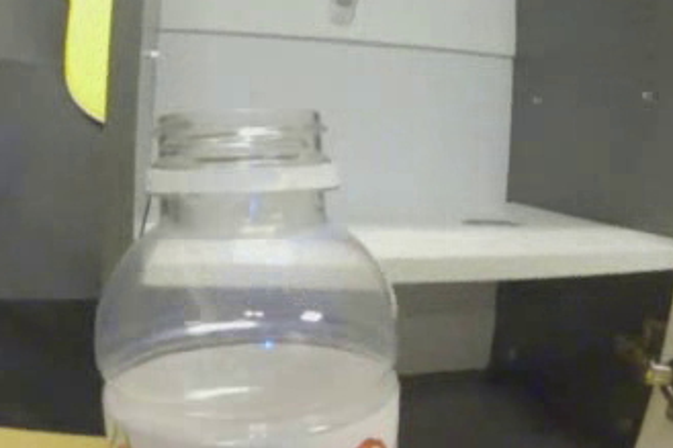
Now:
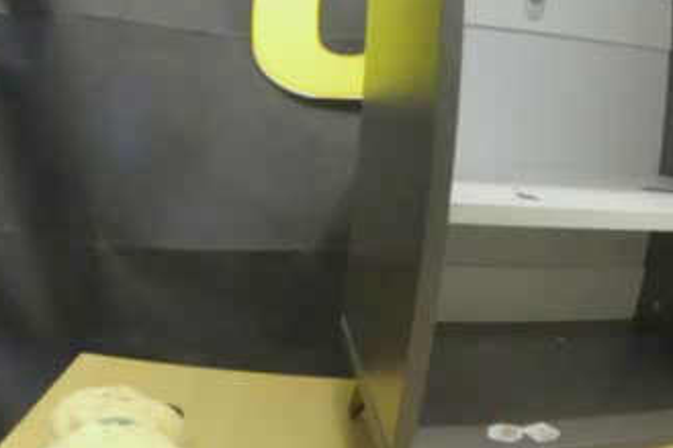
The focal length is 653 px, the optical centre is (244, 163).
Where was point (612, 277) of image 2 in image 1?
[462, 325]
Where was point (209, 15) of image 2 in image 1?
[19, 42]
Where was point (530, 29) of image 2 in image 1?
[337, 37]
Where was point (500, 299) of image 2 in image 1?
hidden
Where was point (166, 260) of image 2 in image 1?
out of view
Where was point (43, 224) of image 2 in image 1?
out of view
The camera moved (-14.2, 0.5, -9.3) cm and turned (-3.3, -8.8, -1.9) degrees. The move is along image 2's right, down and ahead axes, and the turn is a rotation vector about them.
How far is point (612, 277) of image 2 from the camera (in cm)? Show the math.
Match in image 1: (462, 325)
Lens distortion: too large to triangulate
Estimated depth: about 66.8 cm
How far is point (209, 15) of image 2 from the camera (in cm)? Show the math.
Match in image 1: (19, 42)
Lens distortion: too large to triangulate
Estimated depth: about 108.3 cm
